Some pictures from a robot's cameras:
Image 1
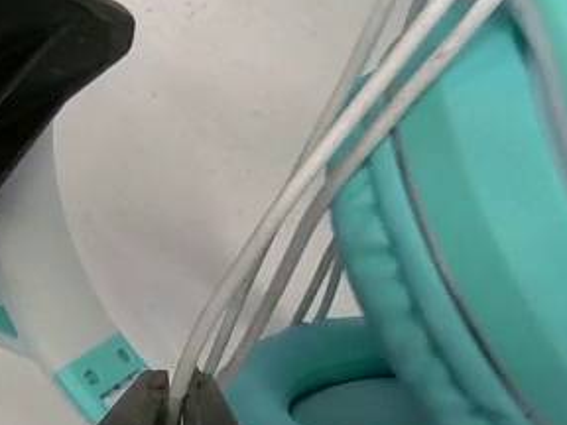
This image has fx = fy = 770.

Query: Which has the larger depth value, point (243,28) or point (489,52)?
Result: point (243,28)
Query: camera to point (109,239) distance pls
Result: about 37.1 centimeters
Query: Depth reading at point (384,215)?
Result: about 12.6 centimeters
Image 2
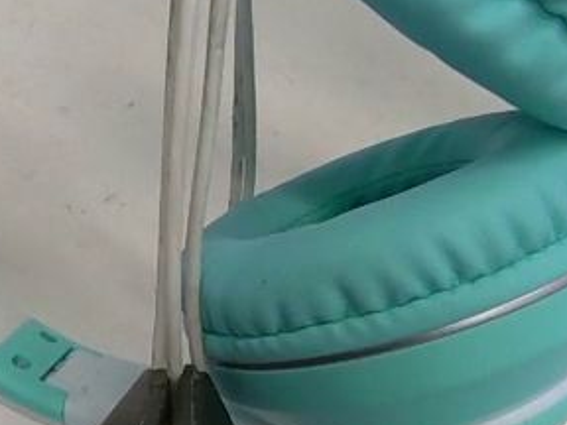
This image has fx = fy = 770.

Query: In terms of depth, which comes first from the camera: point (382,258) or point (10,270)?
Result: point (382,258)
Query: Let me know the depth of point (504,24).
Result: about 12.4 centimeters
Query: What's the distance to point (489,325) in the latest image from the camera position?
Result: about 13.2 centimeters
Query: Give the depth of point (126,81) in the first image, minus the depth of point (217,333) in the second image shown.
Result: 24.9 centimeters
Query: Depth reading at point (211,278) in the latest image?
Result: about 14.7 centimeters
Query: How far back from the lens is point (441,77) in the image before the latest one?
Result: about 12.4 centimeters
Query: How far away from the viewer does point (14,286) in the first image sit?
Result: about 21.2 centimeters
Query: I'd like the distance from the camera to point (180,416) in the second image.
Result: about 11.9 centimeters
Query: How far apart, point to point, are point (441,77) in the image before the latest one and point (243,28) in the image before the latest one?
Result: about 27.2 centimeters
